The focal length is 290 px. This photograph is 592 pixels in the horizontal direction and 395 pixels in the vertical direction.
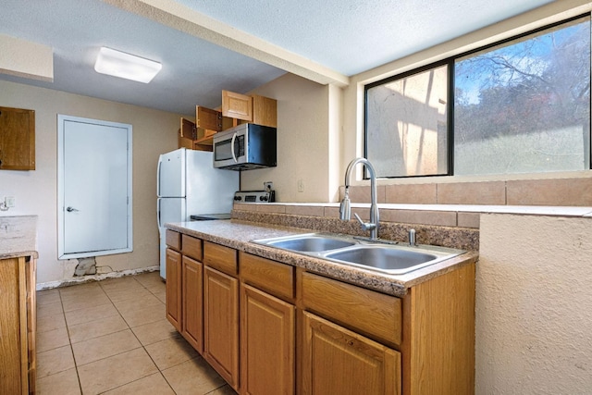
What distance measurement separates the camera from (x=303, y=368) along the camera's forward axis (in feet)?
3.70

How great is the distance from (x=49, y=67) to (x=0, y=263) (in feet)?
5.82

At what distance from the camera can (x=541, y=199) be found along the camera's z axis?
1530 mm

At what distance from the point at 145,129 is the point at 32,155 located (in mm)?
1275

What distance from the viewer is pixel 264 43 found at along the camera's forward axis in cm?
202

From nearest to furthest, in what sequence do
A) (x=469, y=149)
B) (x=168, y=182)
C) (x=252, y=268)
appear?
(x=252, y=268) < (x=469, y=149) < (x=168, y=182)

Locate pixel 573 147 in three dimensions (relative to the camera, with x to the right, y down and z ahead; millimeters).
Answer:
(1459, -263, 1547)

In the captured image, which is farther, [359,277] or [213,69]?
[213,69]

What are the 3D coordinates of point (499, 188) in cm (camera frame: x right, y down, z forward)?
(115, -5, 167)

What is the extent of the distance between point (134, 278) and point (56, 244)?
0.95m

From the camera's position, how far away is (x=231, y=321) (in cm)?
153

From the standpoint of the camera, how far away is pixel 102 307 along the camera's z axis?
288 centimetres

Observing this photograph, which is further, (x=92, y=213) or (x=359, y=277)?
(x=92, y=213)

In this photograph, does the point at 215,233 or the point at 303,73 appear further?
the point at 303,73

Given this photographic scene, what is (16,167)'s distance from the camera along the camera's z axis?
10.2ft

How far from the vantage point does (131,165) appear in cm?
400

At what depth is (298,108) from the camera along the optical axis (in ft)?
9.38

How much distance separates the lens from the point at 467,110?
6.43 feet

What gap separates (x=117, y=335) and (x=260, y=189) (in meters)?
1.87

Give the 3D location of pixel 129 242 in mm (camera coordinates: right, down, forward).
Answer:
(-2252, 615, 3984)

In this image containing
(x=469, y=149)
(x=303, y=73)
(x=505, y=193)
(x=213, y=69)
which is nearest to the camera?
(x=505, y=193)

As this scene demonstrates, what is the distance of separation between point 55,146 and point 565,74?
15.3 feet

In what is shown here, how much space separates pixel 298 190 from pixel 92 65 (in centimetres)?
222
